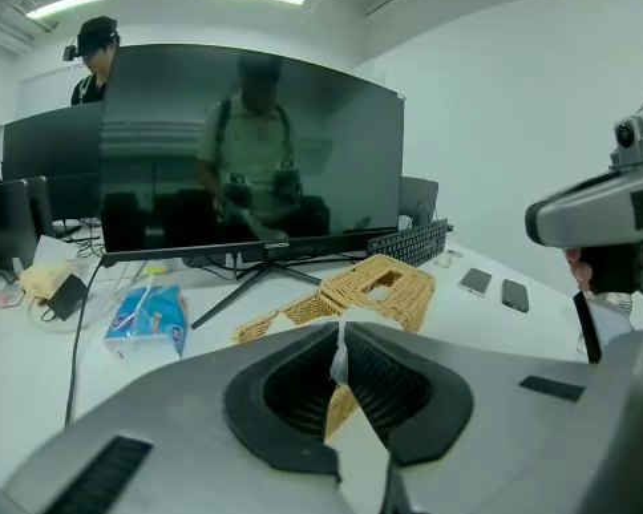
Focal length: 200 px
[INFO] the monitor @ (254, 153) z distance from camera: 0.299 m
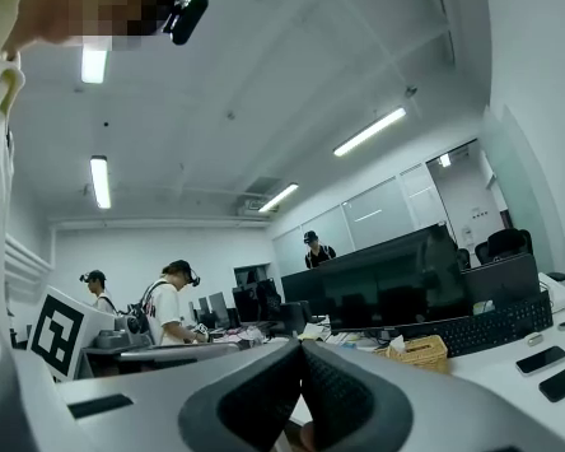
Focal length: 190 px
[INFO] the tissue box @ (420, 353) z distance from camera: 0.397 m
